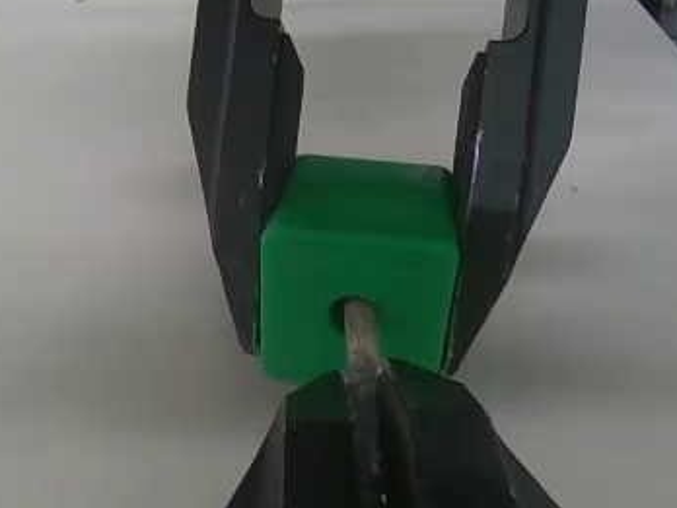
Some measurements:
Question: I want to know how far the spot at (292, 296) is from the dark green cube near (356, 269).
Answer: 1.1 cm

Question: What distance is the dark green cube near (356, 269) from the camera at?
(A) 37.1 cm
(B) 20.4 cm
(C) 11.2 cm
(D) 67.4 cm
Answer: C

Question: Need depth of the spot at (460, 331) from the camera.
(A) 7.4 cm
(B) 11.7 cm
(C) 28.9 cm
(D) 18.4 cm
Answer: B

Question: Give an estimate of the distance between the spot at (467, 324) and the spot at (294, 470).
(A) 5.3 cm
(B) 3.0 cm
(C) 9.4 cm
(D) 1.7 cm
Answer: A

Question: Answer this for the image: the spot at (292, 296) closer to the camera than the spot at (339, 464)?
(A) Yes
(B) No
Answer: B

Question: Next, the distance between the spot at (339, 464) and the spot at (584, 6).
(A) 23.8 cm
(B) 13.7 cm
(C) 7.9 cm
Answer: C

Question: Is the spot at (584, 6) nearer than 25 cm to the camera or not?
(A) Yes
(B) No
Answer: A

